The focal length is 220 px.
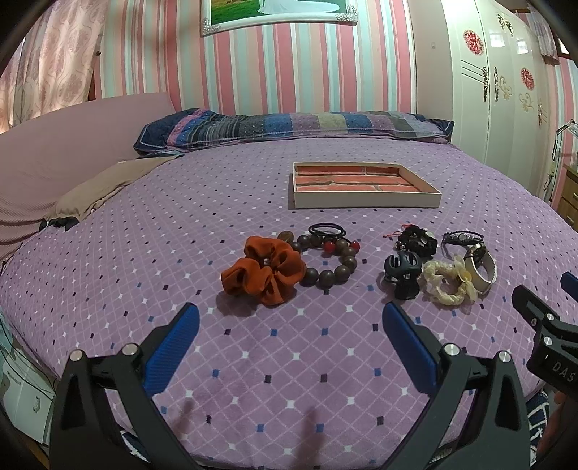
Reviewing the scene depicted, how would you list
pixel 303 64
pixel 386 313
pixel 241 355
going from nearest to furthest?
pixel 386 313 → pixel 241 355 → pixel 303 64

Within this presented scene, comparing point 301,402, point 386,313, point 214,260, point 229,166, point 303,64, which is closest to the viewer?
point 386,313

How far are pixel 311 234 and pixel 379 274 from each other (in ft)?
0.424

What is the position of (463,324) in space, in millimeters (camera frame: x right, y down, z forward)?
(203, 101, 186)

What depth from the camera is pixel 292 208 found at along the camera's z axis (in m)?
0.434

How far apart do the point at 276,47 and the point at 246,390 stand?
2108mm

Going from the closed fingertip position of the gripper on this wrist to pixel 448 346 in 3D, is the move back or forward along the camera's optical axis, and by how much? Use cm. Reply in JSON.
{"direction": "back", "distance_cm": 7.0}

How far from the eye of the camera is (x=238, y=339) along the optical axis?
210 millimetres

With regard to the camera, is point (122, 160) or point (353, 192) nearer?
point (353, 192)

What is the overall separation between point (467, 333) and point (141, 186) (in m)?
0.982

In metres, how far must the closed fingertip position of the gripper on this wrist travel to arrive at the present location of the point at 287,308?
0.113

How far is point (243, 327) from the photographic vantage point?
222 millimetres

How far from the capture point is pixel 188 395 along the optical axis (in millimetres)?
156

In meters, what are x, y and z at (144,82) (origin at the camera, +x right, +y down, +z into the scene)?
(-1.254, -1.334, 1.258)

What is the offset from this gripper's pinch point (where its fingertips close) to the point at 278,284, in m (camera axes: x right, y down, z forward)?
(-0.012, 0.016, 0.107)

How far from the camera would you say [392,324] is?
96 mm

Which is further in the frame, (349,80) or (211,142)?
(349,80)

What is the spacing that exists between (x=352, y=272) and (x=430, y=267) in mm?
100

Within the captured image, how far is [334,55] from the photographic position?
138.2cm

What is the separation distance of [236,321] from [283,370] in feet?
0.253

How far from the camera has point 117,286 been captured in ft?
0.855

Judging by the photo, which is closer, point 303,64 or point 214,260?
point 214,260

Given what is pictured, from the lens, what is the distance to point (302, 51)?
4.514ft

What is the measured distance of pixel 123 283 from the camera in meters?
0.265

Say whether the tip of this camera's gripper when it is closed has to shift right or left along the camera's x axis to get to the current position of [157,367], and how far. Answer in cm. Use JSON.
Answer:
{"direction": "left", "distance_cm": 5.0}

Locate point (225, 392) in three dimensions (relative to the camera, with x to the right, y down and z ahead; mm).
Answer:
(-59, 143, 163)

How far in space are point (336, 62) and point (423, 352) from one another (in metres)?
2.056
